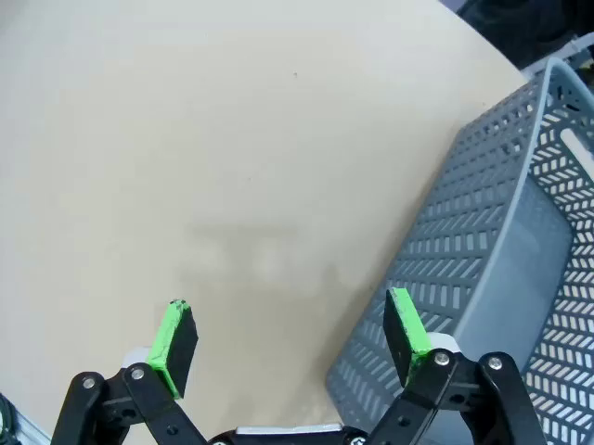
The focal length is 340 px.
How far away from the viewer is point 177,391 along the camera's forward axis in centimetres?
10.1

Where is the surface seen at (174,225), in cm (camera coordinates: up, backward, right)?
(0.2, -24.0, -9.5)

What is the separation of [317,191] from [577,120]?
0.727ft

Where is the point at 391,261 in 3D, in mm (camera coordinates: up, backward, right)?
(-27, -266, 73)

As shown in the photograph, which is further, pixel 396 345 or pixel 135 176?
pixel 135 176

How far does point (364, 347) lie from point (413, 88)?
9.38 inches

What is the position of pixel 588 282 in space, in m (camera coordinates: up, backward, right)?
(-0.054, -0.244, 0.287)

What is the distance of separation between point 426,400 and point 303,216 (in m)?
0.193

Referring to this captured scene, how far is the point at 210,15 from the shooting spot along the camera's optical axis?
0.266m

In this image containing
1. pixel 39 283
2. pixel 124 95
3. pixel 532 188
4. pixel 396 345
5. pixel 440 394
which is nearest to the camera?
pixel 440 394

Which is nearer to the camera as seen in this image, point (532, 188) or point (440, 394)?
point (440, 394)

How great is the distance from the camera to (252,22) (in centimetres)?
27.2

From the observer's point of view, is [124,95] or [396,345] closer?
[396,345]

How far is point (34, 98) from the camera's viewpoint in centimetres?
22.6

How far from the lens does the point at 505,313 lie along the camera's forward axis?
0.909 ft

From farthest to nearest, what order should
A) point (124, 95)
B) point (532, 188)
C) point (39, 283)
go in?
1. point (532, 188)
2. point (124, 95)
3. point (39, 283)

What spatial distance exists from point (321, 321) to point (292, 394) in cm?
6.4

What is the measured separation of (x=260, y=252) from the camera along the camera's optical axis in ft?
0.821

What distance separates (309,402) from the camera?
24.4cm

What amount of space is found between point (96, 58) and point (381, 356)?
0.334 meters

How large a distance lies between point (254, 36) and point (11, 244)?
0.929 ft

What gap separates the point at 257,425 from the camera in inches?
9.20

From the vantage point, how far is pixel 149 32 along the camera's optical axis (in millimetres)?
253
